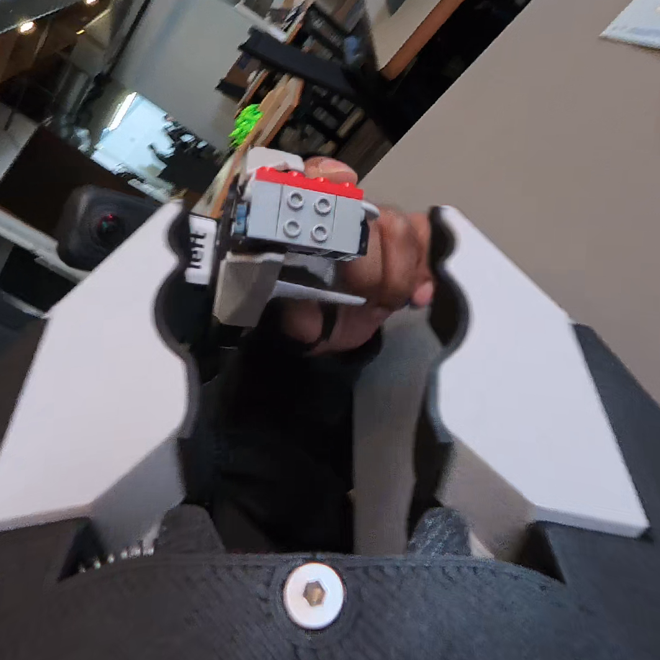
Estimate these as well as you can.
(1) From this vantage point, how far off is pixel (40,221), in millimetres? Number only.
Solution: 2201
(2) For this image, determine the depth of pixel (146,234). I need it in millimetres. Number only.
Solution: 110
(3) Find the distance between pixel (40,639) and the camera. I need it in millimetres. Number only.
Solution: 52
(4) What distance is pixel (634,441) from the camera at, in millimetres? Number only.
Solution: 76
